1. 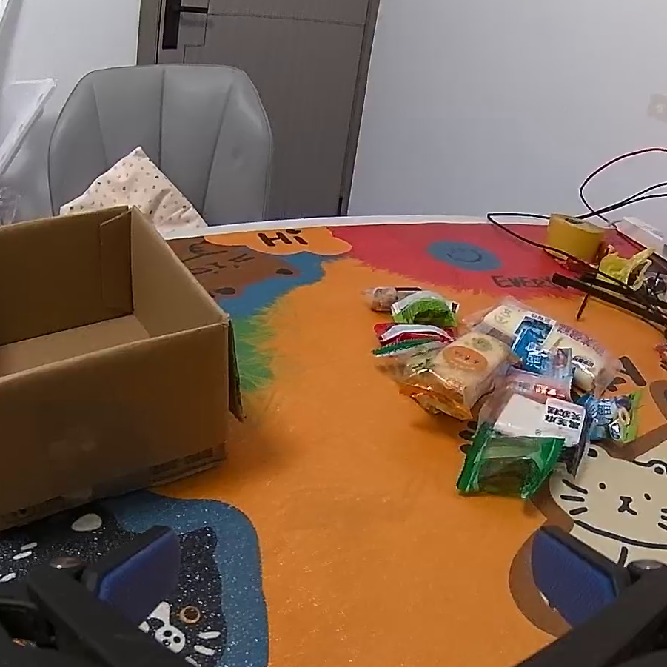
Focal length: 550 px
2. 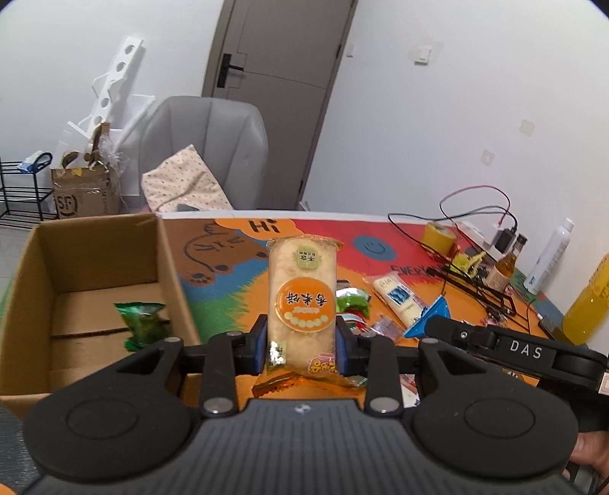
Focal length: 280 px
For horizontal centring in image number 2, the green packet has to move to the right.
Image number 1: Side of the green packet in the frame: right.
